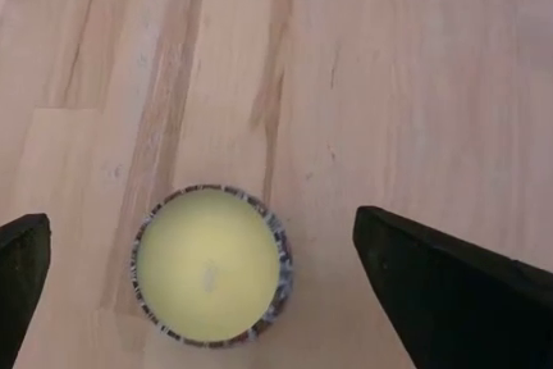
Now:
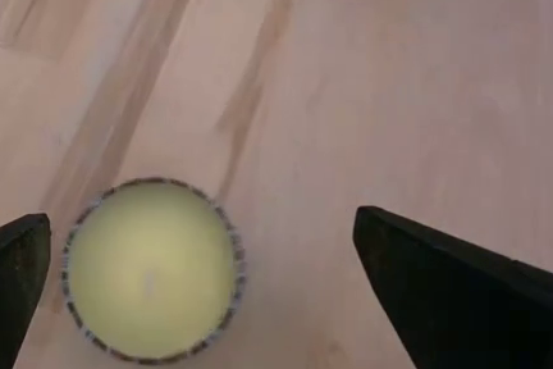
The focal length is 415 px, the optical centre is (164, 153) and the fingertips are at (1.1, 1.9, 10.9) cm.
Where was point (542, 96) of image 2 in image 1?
out of view
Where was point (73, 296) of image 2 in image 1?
[146, 299]
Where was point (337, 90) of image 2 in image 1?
[354, 61]
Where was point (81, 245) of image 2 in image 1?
[144, 256]
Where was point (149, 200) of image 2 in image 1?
[191, 207]
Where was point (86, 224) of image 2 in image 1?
[145, 238]
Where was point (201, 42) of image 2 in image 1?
[218, 56]
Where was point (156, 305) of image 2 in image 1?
[216, 296]
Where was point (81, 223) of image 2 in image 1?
[140, 238]
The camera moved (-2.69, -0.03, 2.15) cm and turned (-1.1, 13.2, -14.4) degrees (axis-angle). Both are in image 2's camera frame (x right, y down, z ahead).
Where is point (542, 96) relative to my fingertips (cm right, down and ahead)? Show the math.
In image 1: out of view, so can't triangulate
Depth by eye ≈ 18.8 cm
Right of the camera ≈ 17.4 cm
Down from the camera ≈ -2.6 cm
Offset = (right, down, depth) - fingertips = (17.4, -2.6, 18.8) - (1.1, 1.9, 10.9) = (16.3, -4.5, 7.9) cm
Is that point where the fingertips would close? no
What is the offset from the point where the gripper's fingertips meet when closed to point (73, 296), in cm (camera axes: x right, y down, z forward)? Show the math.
In image 1: (146, 299)
Lens distortion: small
Corrected for the turn = (146, 299) rotated by (1.1, -13.2, 14.4) degrees = (12, 275)
Parallax in x = 12 - 73 = -61 px
Pixels from centre = 12 - 164 = -152 px
Depth = (focal length * move right - pixels from centre * move ahead) / parallax = (415 * (-2.69) - (-152) * 2.15) / (-61) = (-1116.35 - (-326.8)) / (-61) = -789.55 / (-61) = 12.9 cm
Right of the camera = (x - centre x) * depth / focal length = (73 - 164) * 12.9 / 415 = -2.8 cm
Down from the camera = (y - centre y) * depth / focal length = (296 - 153) * 12.9 / 415 = 4.4 cm
Offset = (right, down, depth) - fingertips = (-2.8, 4.4, 12.9) - (1.1, 1.9, 10.9) = (-3.9, 2.5, 2.0) cm
Is that point where the fingertips would close? no
